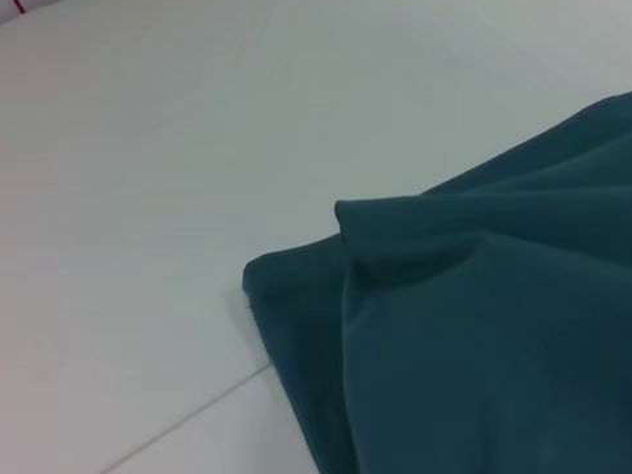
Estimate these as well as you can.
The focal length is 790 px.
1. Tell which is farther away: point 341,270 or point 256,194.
Point 256,194 is more distant.
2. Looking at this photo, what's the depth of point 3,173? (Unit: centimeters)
Estimated at 50.8 cm.
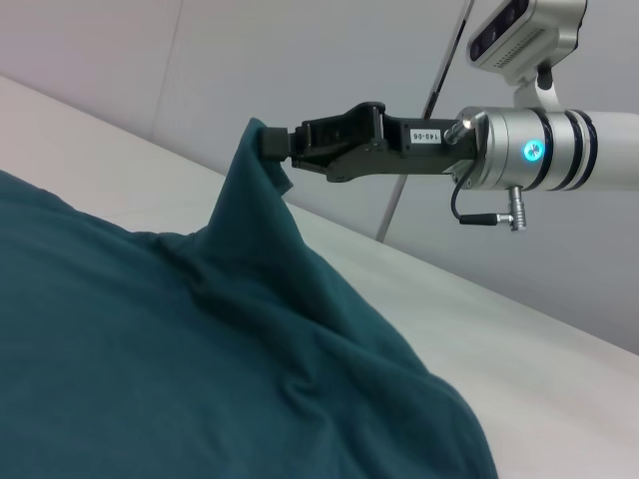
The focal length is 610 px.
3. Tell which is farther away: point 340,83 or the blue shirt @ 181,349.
Point 340,83 is more distant.
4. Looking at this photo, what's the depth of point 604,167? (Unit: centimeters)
Estimated at 42.0 cm.
